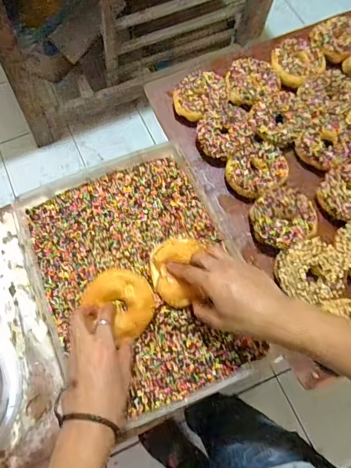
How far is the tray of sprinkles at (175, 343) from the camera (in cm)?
58.2
